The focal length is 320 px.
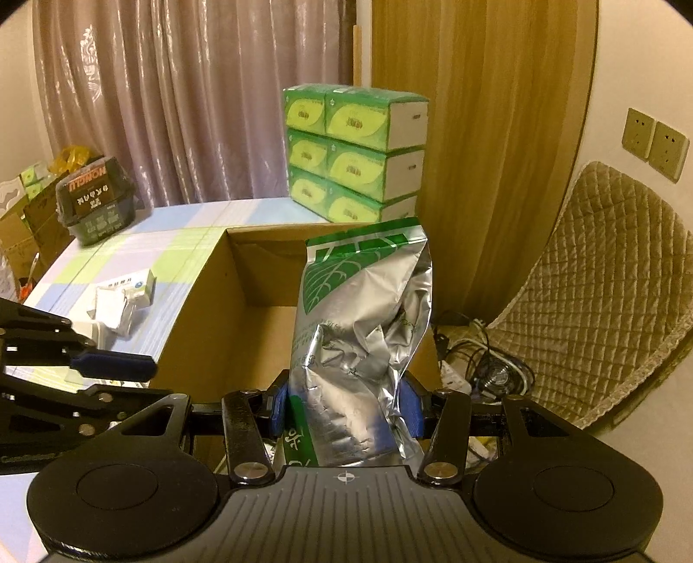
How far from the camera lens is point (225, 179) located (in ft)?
4.825

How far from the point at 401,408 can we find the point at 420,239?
0.078 m

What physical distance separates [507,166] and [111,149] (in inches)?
70.99

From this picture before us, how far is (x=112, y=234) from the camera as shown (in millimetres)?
626

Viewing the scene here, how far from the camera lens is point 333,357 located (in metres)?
0.120

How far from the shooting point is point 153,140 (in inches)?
48.71

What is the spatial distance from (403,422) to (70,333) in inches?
7.47

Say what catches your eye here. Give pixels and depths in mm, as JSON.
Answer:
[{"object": "quilted chair", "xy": [607, 282], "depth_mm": 452}, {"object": "black basket", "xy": [94, 199], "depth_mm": 538}, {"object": "box", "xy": [202, 329], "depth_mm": 302}]

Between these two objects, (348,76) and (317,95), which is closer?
(317,95)

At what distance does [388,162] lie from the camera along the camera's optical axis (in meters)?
0.434

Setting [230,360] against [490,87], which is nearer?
[230,360]

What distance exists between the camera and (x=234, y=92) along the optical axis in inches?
47.22

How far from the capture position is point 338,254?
0.487 ft

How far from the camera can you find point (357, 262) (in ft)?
0.465

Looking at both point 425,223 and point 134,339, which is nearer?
point 134,339

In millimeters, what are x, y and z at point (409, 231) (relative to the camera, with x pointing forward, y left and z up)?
(151, -31, 33)

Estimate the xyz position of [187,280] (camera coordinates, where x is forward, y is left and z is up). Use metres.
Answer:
(0.496, 0.261, 0.033)

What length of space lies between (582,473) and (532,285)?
77.9cm
